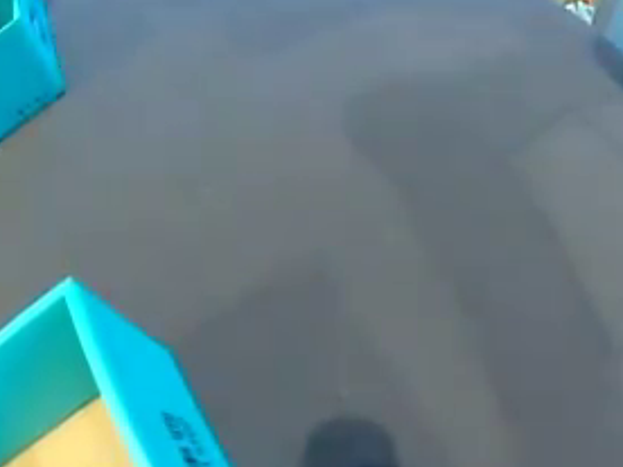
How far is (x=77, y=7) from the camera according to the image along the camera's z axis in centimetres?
69.9

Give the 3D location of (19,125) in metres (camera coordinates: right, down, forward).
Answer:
(-0.398, -0.165, 0.553)

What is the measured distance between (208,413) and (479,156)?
1.087 ft

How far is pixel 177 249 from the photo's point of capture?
417 mm

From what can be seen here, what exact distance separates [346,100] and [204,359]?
29.2 cm

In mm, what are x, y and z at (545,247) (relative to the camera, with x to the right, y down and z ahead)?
(200, 6, 378)

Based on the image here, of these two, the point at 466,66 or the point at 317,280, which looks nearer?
the point at 317,280

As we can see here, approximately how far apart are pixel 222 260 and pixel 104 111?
0.28 metres

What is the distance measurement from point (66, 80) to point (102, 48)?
68 mm

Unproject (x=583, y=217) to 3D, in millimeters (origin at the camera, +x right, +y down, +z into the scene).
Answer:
(246, -24, 389)

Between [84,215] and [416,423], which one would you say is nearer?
[416,423]

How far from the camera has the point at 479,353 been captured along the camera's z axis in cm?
33.9

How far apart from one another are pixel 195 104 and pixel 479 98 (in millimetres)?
303

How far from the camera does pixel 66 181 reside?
0.48 m

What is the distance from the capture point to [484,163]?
428 mm

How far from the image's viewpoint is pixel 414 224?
0.40 meters

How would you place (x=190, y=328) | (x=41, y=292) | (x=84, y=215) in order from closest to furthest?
(x=190, y=328) → (x=41, y=292) → (x=84, y=215)

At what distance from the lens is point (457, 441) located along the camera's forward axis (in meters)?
0.31

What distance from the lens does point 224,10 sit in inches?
23.85

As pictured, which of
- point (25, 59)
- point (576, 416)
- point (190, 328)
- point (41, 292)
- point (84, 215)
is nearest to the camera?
point (576, 416)

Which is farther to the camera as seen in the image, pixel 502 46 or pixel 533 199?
pixel 502 46

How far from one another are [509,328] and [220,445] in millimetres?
242

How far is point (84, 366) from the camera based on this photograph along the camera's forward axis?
0.31 m
